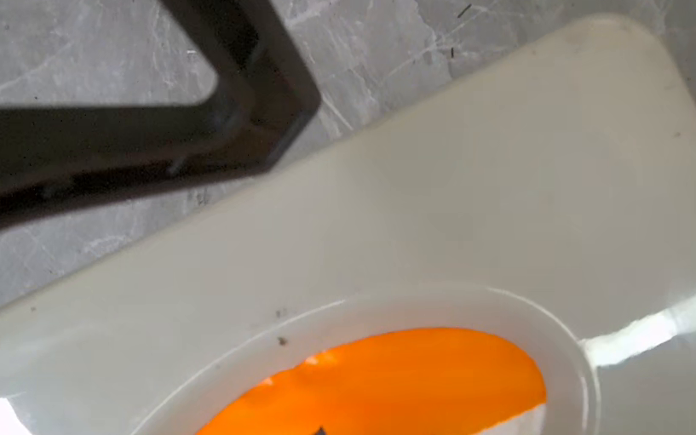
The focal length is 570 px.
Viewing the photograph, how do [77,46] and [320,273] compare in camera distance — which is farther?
[77,46]

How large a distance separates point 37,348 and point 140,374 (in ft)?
0.07

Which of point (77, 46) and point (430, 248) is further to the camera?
point (77, 46)

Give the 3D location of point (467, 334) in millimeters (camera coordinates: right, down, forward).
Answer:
(25, 23, 115)

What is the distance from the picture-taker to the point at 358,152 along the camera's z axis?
0.12m

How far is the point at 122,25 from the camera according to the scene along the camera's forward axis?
23.4 cm

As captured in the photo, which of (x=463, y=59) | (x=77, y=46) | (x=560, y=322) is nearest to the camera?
(x=560, y=322)

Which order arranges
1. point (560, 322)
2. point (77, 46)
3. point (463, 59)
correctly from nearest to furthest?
point (560, 322), point (463, 59), point (77, 46)

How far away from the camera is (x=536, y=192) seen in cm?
11.3

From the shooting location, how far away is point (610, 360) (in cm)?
10.9

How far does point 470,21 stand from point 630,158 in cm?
11.8

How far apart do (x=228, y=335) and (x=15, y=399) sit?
45mm

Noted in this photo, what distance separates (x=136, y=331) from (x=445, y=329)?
0.06 meters

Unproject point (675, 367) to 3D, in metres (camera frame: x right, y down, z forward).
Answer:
(0.065, 0.028, 0.108)

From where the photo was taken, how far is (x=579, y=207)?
112 mm

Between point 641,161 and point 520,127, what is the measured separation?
0.080 feet

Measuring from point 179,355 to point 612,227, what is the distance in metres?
0.09

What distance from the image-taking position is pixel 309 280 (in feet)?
0.38

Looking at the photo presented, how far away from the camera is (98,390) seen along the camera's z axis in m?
0.12

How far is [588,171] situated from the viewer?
0.11 m

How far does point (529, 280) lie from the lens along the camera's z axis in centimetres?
11.2

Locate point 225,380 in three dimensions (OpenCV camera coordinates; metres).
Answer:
(-0.025, 0.032, 0.118)
